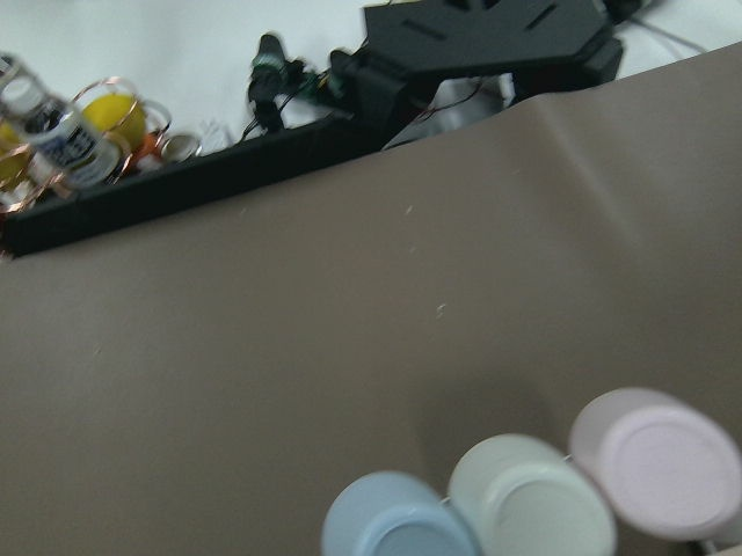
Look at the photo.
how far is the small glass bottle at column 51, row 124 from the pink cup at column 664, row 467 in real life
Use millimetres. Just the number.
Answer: 553
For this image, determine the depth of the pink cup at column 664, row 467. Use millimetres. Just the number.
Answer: 230
